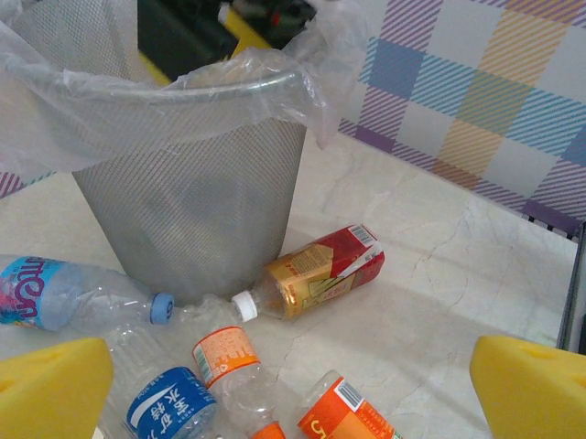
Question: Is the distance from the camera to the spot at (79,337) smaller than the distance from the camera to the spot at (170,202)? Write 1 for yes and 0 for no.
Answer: 0

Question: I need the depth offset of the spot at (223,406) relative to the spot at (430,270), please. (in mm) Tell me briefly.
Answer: Close to -178 mm.

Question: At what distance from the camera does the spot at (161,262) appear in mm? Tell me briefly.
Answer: About 364 mm.

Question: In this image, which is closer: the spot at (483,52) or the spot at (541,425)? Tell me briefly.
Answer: The closer one is the spot at (541,425).

